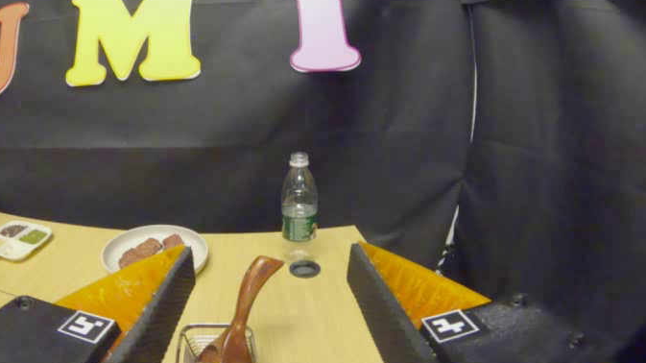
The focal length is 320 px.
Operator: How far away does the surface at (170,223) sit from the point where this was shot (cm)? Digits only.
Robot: 71.1
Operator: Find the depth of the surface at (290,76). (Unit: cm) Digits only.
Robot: 65.2
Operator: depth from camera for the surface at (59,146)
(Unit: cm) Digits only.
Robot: 55.1
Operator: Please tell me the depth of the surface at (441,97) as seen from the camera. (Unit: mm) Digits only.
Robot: 771
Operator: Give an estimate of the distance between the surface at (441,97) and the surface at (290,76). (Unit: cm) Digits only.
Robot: 41.8
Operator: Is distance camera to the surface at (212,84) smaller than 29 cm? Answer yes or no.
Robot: No.
